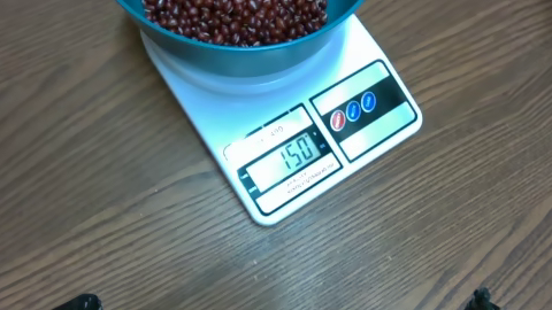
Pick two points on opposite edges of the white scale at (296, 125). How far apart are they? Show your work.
Real size ≈ 15.0 cm
Opposite edges: (200, 134), (365, 30)
Size in the image = √((365 - 200)² + (134 - 30)²) = 195 px
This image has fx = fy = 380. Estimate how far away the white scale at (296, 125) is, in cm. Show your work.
Distance = focal length · real size / size in the image = 380 · 15.0 / 195 = 29.2 cm
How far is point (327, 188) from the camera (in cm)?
26.7
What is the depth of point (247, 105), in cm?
26.4
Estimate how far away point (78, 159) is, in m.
0.266
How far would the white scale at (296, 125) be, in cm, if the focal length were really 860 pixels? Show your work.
Distance = focal length · real size / size in the image = 860 · 15.0 / 195 = 66.2 cm
